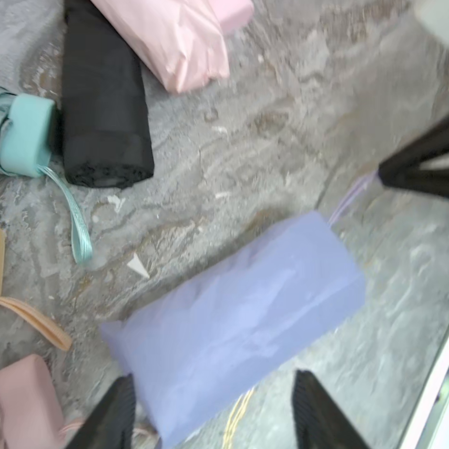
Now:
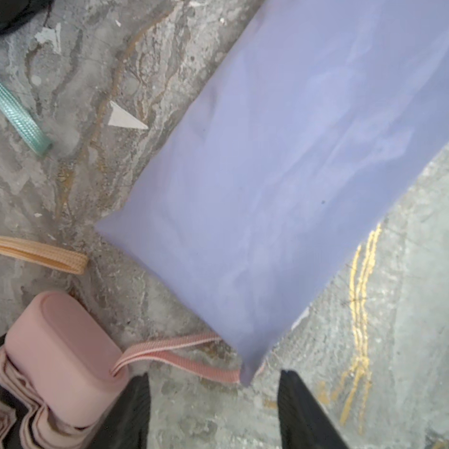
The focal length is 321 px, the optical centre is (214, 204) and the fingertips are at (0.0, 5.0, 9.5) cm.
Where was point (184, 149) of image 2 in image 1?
[174, 307]
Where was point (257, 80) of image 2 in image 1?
[222, 293]
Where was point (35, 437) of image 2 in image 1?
out of view
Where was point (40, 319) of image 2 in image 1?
[32, 374]
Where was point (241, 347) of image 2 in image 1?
[165, 437]
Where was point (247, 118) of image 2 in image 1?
[211, 307]
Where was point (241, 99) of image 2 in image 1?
[212, 298]
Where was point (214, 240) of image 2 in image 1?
[172, 364]
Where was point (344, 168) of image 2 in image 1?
[246, 352]
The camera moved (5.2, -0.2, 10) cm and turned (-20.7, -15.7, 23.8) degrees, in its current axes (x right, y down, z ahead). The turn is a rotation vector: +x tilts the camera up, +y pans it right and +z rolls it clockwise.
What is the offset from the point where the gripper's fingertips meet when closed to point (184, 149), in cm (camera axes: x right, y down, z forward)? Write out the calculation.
Match in image 1: (174, 307)
Lens distortion: small
Corrected for the turn = (174, 307) rotated by (20.7, 15.7, -23.8) degrees = (281, 180)
Shift in x = 281 - 184 = 97 px
Pixels from centre = 281 - 214 = 67 px
Depth = (focal length · move right - pixels from centre · move ahead) / shift = (321 · 5.2 - 67 · 10) / 97 = (1669.2 - 670) / 97 = 999.2 / 97 = 10.3 cm
Right of the camera = (x - centre x) · depth / focal length = (184 - 214) · 10.3 / 321 = -1.0 cm
Down from the camera = (y - centre y) · depth / focal length = (149 - 204) · 10.3 / 321 = -1.8 cm
From the fingertips = (right, down, depth) - fingertips = (-1.0, -1.8, 10.3) - (0.0, 5.0, 9.5) = (-1.0, -6.8, 0.8) cm
Would closing now pinch that exact spot? no
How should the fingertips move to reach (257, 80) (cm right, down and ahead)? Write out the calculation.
Match in image 1: (222, 293)
Lens distortion: small, but non-square pixels can throw off triangulation
Depth by eye ≈ 10.3 cm
Right of the camera ≈ 1.4 cm
Down from the camera ≈ -3.7 cm
From the fingertips = (right, down, depth) - fingertips = (1.4, -3.7, 10.3) - (0.0, 5.0, 9.5) = (1.4, -8.7, 0.8) cm
Would closing now pinch that exact spot? no
